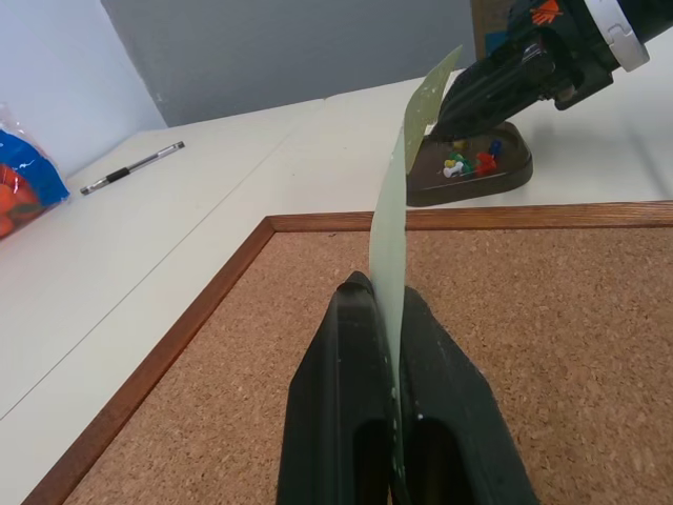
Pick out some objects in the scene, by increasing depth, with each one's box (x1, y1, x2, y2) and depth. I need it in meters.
brown cork board: [66, 228, 673, 505], 0.156 m
brown cork board: [23, 201, 673, 505], 0.176 m
colorful push pin: [476, 153, 496, 177], 0.271 m
colorful push pin: [443, 162, 464, 178], 0.275 m
dark brown tray: [407, 122, 533, 207], 0.275 m
colorful push pin: [488, 139, 503, 159], 0.279 m
blue and orange bag: [0, 105, 69, 239], 0.533 m
black and silver pen: [80, 141, 185, 195], 0.569 m

